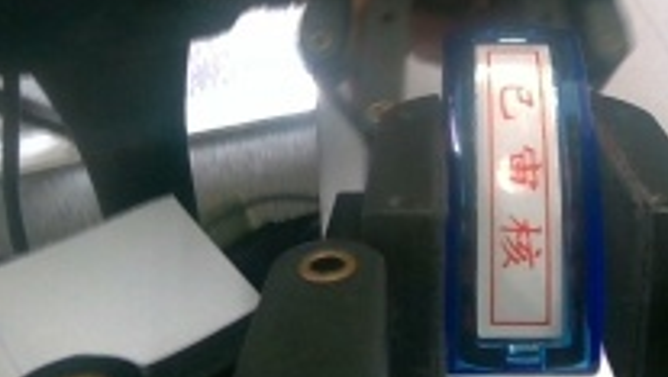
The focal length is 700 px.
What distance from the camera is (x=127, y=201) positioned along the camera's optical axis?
497 mm

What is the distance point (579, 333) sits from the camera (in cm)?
8.6

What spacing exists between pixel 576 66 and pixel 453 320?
0.038 m

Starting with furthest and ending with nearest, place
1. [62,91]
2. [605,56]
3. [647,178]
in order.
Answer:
[62,91] → [605,56] → [647,178]

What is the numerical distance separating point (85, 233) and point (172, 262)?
0.049 m

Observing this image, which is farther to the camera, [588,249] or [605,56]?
[605,56]

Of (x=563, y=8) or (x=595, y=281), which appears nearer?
(x=595, y=281)

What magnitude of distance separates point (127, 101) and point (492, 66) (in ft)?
1.236

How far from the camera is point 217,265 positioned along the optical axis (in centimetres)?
37.9

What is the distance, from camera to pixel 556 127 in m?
0.089

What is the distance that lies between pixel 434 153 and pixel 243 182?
1.310 metres

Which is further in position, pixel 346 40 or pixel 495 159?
pixel 346 40

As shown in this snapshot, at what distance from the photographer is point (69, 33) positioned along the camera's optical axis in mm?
322

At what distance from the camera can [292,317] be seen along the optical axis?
66mm

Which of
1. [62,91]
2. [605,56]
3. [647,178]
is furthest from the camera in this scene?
[62,91]

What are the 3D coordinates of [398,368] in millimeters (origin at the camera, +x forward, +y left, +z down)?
(82, -8, 20)

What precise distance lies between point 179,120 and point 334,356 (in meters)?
0.428

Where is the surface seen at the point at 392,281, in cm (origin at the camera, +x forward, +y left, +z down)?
(7.9, -0.7, 1.0)

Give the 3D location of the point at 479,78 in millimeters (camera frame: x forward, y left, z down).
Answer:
(93, -20, -15)

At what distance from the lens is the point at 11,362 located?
0.333m

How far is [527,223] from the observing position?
87 millimetres

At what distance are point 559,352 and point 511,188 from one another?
0.021 metres

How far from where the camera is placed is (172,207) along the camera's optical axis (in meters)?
0.404
